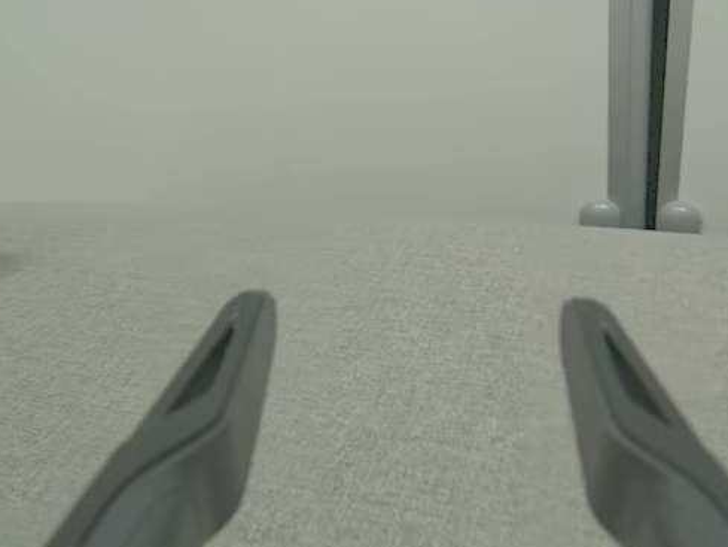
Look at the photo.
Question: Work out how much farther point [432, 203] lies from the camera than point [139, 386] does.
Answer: 434 mm

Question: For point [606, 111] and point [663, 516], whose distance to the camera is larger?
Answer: Point [606, 111]

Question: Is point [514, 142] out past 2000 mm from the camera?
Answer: No

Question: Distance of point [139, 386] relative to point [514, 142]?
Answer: 467 mm

